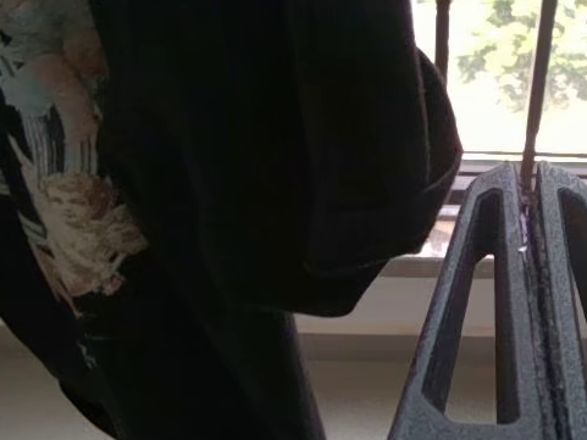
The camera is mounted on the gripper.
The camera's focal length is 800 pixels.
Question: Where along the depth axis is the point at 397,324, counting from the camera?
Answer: 1.36 m.

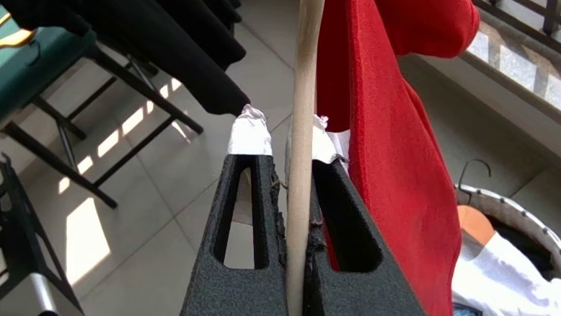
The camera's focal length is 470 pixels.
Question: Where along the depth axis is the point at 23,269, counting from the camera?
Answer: 0.54 m.

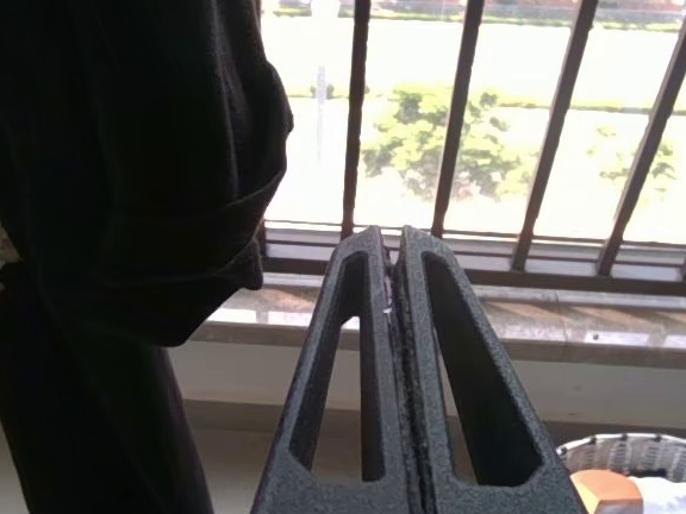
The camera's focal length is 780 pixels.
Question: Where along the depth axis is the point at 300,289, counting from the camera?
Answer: 1.23 m.

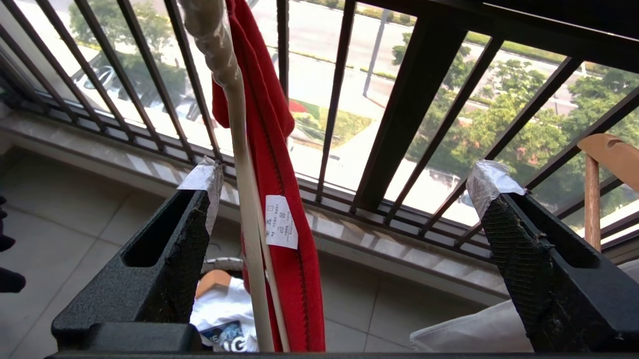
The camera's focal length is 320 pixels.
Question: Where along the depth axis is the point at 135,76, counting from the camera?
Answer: 1.06 m.

